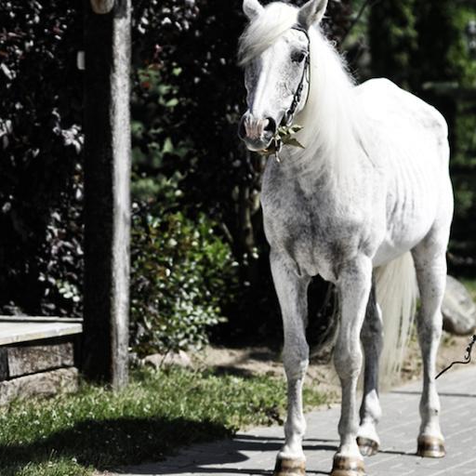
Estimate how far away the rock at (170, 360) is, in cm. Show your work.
Edges: (142, 359), (191, 359)
True span ≈ 37.5 cm
Apparent span = 191 - 142 = 49 px
Focal length ≈ 2440 px
Distance = focal length × true span / apparent span = 2440 × 37.5 / 49 = 1867.3 cm
